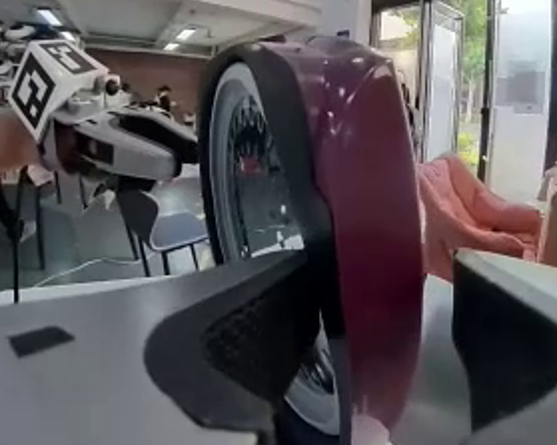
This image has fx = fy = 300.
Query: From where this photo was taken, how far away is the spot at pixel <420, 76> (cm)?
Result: 284.8 centimeters
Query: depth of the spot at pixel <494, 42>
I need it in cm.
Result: 199.3 centimeters
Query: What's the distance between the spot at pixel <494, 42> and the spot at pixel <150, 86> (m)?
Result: 7.578 meters
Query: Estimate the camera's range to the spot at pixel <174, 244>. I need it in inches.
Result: 65.5 inches
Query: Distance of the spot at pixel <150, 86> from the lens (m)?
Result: 7.205 meters
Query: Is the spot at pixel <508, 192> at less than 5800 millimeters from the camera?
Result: Yes
